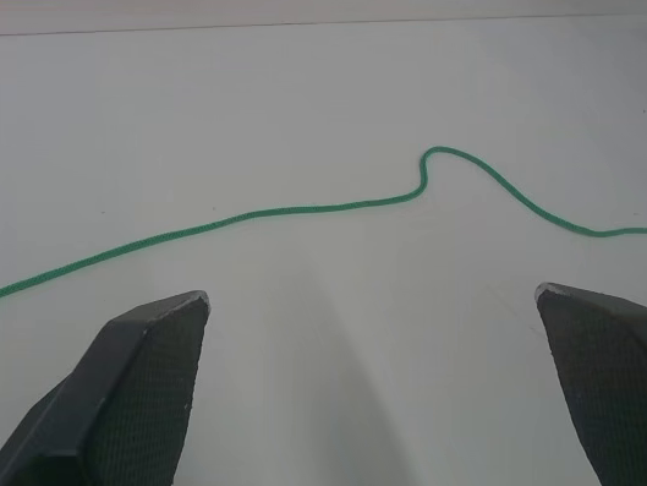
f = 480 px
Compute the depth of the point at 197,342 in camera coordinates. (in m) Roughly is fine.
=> 0.09 m
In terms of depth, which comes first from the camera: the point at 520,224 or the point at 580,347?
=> the point at 580,347
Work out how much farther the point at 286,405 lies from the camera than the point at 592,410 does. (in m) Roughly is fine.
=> 0.07 m
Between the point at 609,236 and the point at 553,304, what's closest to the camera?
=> the point at 553,304
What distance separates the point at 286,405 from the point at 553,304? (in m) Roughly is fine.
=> 0.09 m
